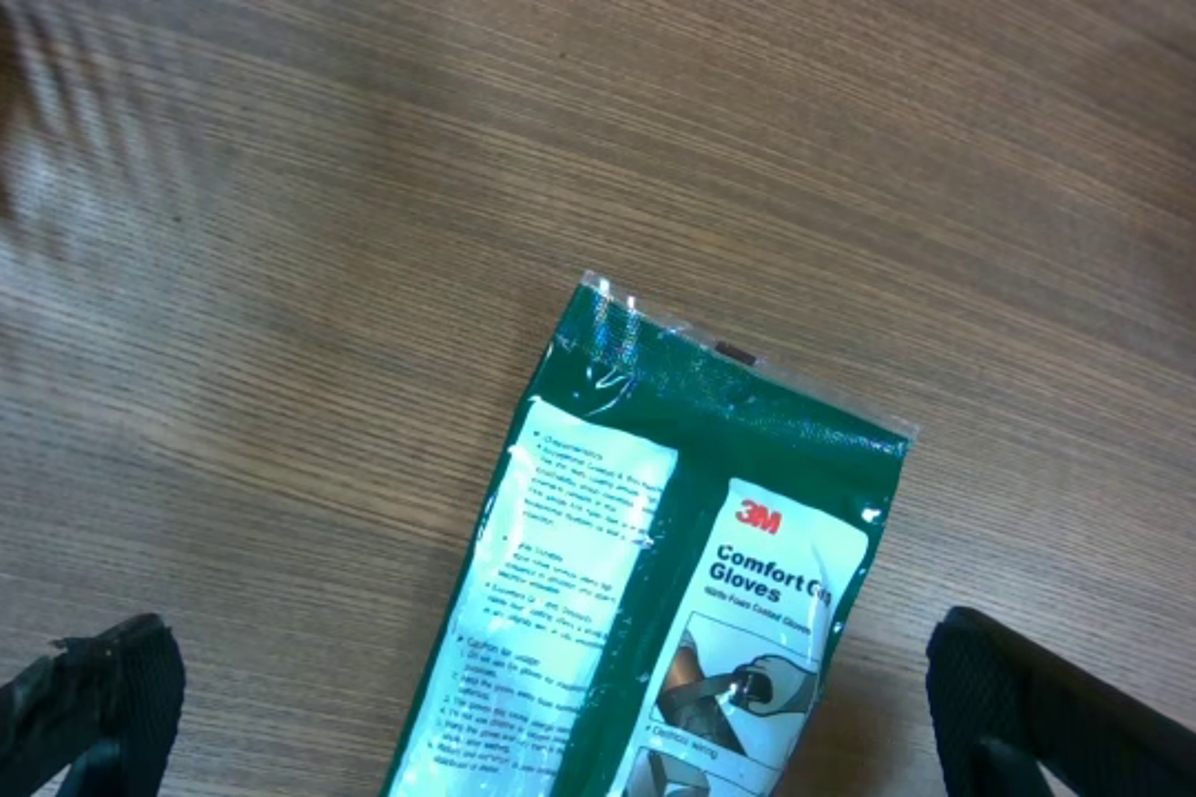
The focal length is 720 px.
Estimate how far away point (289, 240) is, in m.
0.231
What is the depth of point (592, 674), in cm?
23.0
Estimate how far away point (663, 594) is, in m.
0.235
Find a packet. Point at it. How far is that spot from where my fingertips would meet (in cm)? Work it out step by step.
Where the fingertips would meet: pixel (547, 654), depth ≈ 9.5 cm
Packet: pixel (678, 530), depth ≈ 23.6 cm
Forward = object depth − fingertip depth = 23.6 − 9.5 = 14.1 cm
Right of the fingertips ≈ 4.2 cm
Down from the fingertips ≈ 0.9 cm
Total distance = √(forward² + right² + down²) = √(14.1² + 4.2² + 0.9²) = 14.7 cm
